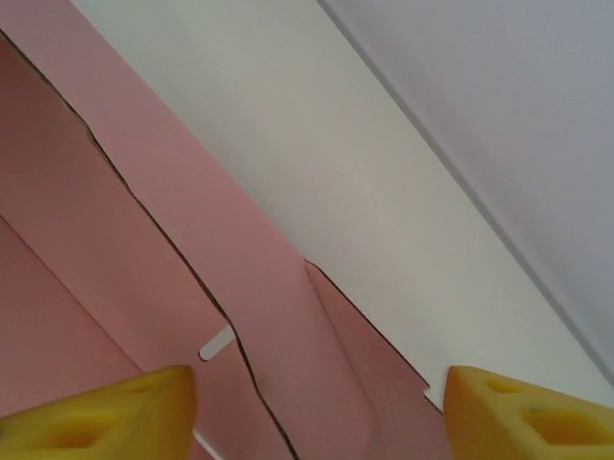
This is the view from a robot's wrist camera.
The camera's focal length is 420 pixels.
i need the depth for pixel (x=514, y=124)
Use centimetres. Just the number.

48.8

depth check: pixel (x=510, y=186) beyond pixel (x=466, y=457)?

Yes

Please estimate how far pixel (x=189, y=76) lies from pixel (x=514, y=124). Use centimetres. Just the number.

36.9

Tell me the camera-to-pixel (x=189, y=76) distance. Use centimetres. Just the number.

39.0

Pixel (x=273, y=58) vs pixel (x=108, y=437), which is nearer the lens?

pixel (x=108, y=437)

